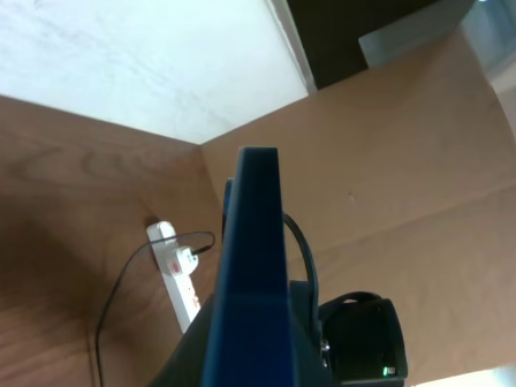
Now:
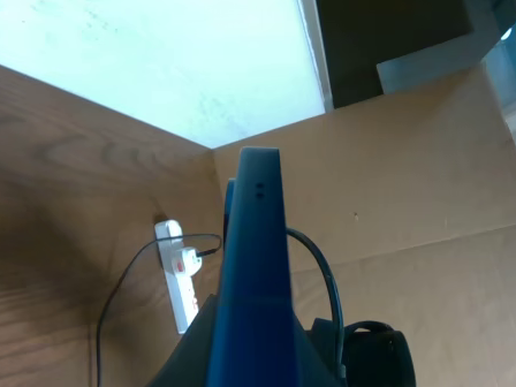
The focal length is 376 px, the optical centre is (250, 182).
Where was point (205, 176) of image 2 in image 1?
[195, 173]
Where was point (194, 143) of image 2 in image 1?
[179, 141]
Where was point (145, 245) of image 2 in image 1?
[138, 249]
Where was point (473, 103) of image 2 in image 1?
[456, 68]
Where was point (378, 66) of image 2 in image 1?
[360, 39]
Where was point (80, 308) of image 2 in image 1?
[75, 321]
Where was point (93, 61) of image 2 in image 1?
[58, 70]
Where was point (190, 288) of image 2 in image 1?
[190, 287]
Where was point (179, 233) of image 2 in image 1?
[172, 233]
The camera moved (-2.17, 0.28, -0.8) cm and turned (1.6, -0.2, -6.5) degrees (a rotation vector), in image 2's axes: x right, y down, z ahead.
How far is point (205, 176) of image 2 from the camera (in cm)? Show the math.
Match in image 1: (195, 173)
Lens distortion: small
Corrected for the turn = (195, 173) rotated by (-1.6, 0.2, 6.5) degrees = (197, 177)
Parallax in x = 197 - 205 = -8 px, too small to triangulate
Estimated depth ≈ 104.5 cm
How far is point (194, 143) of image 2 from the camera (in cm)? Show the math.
Match in image 1: (179, 141)
Lens distortion: small
Corrected for the turn = (179, 141) rotated by (-1.6, 0.2, 6.5) degrees = (185, 144)
Parallax in x = 185 - 194 = -9 px, too small to triangulate
Estimated depth ≈ 102.5 cm
